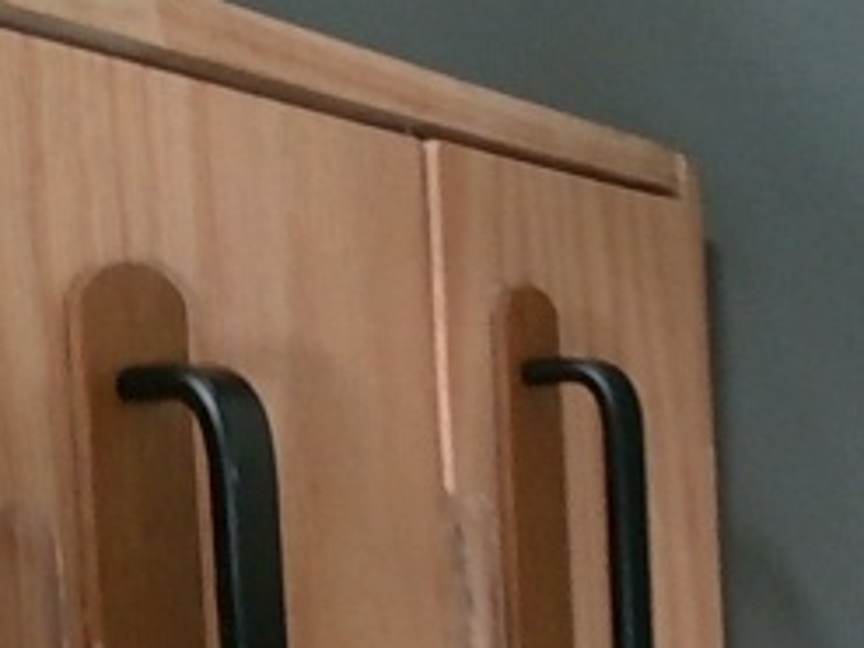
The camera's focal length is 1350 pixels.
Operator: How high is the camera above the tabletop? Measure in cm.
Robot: 46.5 cm
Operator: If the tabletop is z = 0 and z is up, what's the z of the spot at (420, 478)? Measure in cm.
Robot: 18.7 cm
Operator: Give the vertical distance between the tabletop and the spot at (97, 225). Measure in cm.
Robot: 28.8 cm
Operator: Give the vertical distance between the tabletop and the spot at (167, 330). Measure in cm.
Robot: 27.4 cm
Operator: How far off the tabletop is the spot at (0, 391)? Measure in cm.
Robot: 31.3 cm
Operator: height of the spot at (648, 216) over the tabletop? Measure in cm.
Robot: 5.2 cm
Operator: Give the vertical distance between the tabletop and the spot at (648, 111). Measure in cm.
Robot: 0.0 cm
